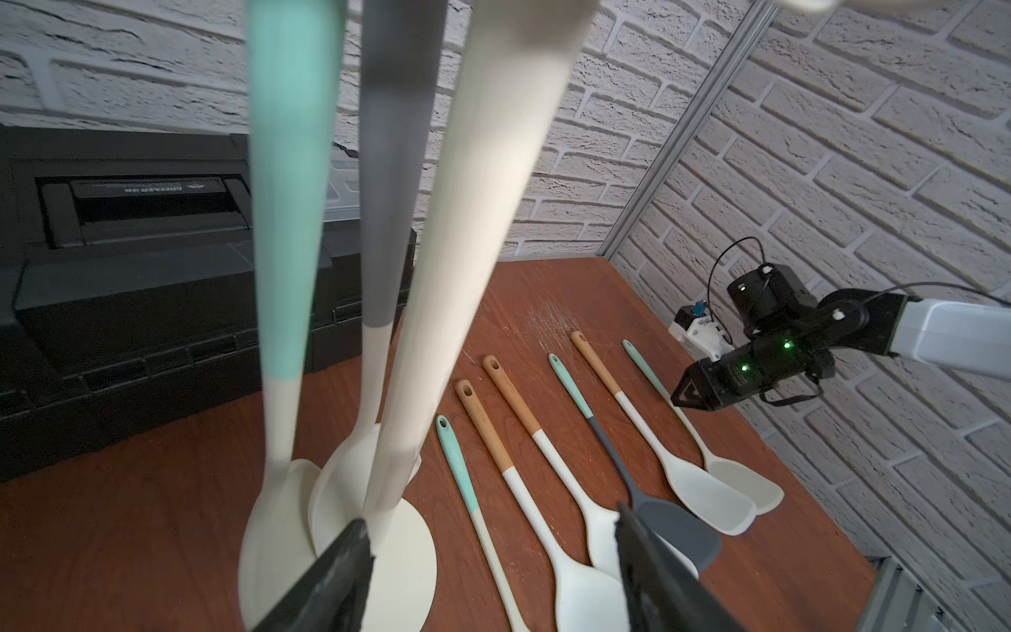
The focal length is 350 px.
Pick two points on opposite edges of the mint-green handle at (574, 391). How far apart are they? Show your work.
Physical size ≈ 10.9 cm
Opposite edges: (549, 354), (591, 416)
Size in pixels = √((591 - 549)² + (416 - 354)²) = 75 px
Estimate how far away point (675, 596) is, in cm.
6.4
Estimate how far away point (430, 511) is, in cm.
37.0
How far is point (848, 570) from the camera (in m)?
0.527
